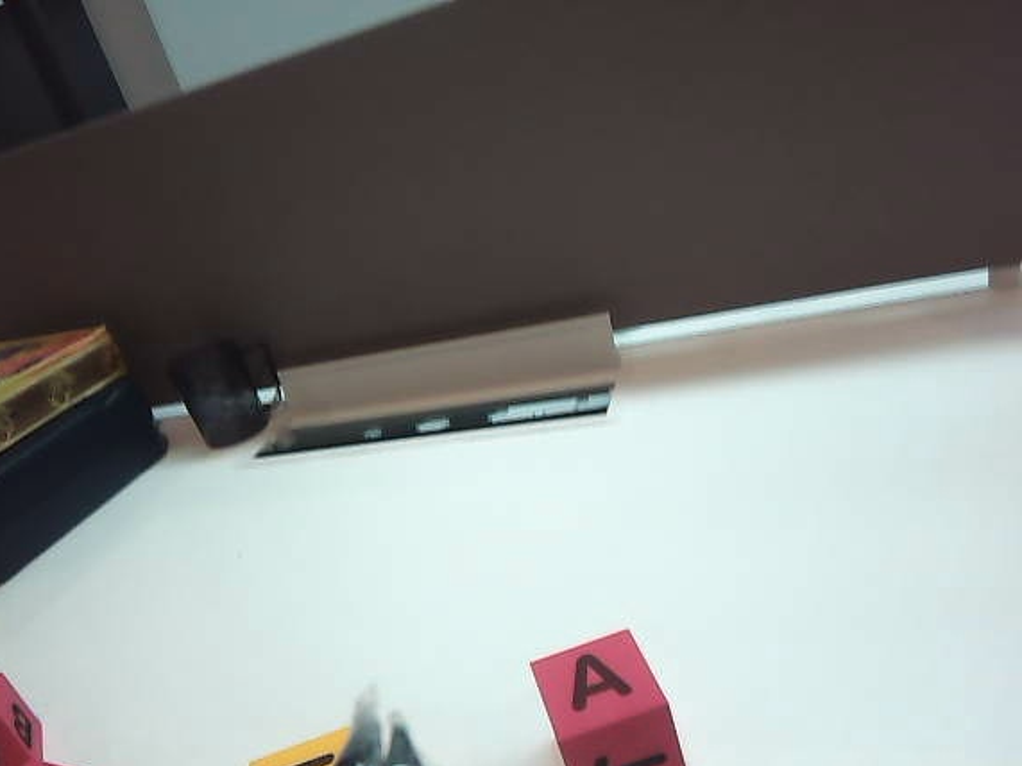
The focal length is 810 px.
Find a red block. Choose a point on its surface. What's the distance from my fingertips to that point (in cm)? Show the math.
Where the fingertips would meet: at (383, 743), depth ≈ 9.6 cm
Red block: at (605, 706), depth ≈ 34.6 cm
Forward = object depth - fingertip depth = 34.6 - 9.6 = 25.0 cm
Right of the fingertips ≈ 7.1 cm
Down from the fingertips ≈ 8.1 cm
Distance = √(forward² + right² + down²) = √(25.0² + 7.1² + 8.1²) = 27.2 cm
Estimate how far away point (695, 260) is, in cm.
72.7
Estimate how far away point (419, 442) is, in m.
0.75
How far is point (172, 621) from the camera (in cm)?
60.1
